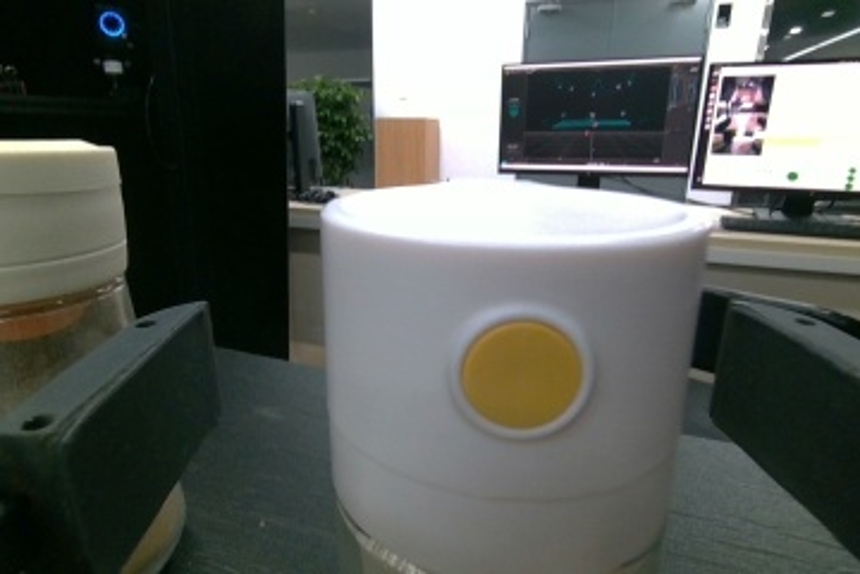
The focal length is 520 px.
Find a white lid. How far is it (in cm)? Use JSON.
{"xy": [17, 221], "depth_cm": 11.8}
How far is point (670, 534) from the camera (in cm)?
19.7
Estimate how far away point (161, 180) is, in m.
1.427
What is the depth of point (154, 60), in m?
1.335
